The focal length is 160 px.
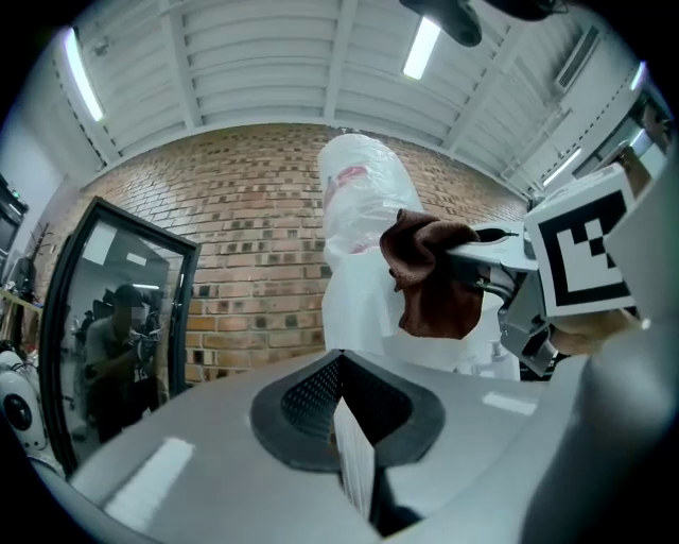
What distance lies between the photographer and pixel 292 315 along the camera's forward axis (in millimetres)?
536

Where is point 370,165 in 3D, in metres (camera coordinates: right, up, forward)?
(0.076, 0.244, 0.325)

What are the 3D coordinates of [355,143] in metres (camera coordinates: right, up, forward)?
(0.051, 0.353, 0.374)

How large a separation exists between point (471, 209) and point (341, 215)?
1.41 m

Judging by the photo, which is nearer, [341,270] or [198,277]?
[341,270]

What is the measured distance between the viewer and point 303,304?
21.96 inches

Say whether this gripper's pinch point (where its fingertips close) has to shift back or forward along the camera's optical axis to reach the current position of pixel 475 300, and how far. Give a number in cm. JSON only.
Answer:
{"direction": "forward", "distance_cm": 2.1}

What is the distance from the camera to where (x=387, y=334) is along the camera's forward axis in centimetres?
15.0

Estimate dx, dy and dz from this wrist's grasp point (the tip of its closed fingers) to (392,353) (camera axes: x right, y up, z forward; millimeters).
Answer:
(50, -34, 44)

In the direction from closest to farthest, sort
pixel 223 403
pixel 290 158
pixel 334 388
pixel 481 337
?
pixel 223 403 → pixel 334 388 → pixel 481 337 → pixel 290 158

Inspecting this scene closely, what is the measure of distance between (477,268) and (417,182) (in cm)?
123.0

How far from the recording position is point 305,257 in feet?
2.06

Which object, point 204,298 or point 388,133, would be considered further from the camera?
point 388,133

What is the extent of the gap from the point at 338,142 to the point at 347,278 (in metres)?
0.45

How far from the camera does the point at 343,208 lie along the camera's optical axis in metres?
0.31

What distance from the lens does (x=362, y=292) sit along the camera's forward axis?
165 mm

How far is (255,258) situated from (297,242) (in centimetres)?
18.2

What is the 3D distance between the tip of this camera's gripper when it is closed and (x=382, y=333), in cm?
5.5

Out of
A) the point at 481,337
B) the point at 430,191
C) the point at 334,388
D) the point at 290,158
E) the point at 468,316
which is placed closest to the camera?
the point at 334,388

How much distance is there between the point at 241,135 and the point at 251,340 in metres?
1.50

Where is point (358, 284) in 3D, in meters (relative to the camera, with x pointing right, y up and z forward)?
(0.022, -0.014, 0.169)

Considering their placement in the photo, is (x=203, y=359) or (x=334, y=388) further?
(x=203, y=359)

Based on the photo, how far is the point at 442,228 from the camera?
0.13 meters

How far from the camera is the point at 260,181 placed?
758mm

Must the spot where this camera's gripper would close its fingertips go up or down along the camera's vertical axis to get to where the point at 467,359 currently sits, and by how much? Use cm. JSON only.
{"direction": "down", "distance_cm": 8.0}

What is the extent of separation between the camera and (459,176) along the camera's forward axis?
1.30m

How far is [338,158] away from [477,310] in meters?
0.44
